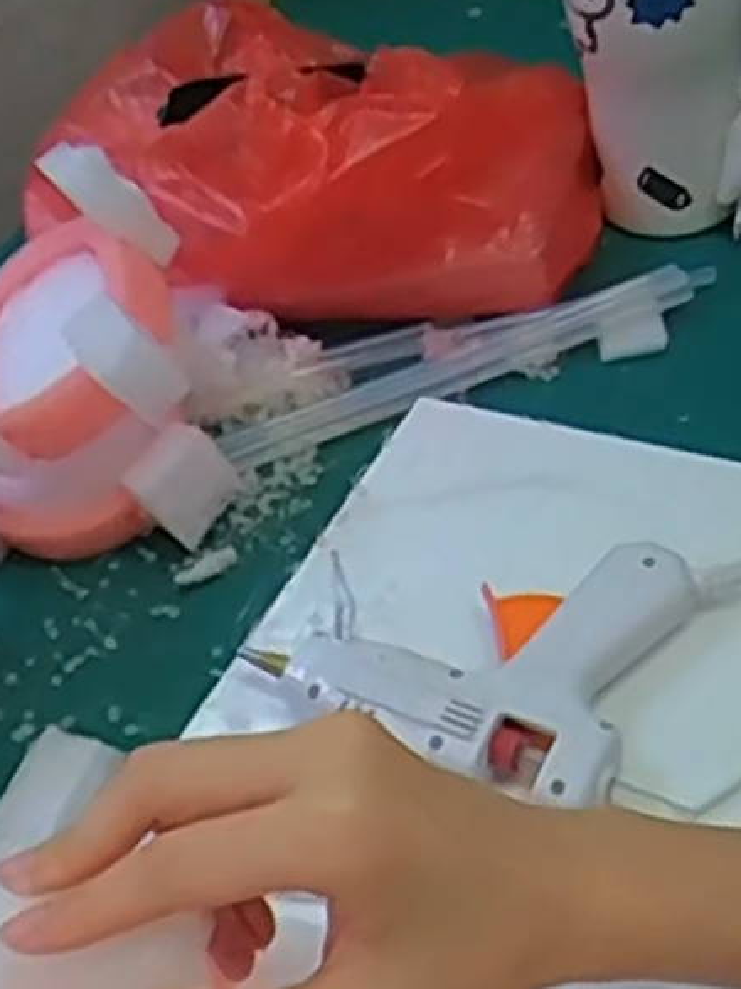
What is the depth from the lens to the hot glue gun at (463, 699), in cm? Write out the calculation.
Opposite edges: (291, 688), (693, 571)
Physical size across the line of sight: about 15.0 cm
Size in pixels = sqrt((693 - 291)^2 + (688 - 571)^2) = 419 px
Focal length: about 1360 px
Depth = focal length * physical size / size in pixels = 1360 * 15.0 / 419 = 48.7 cm
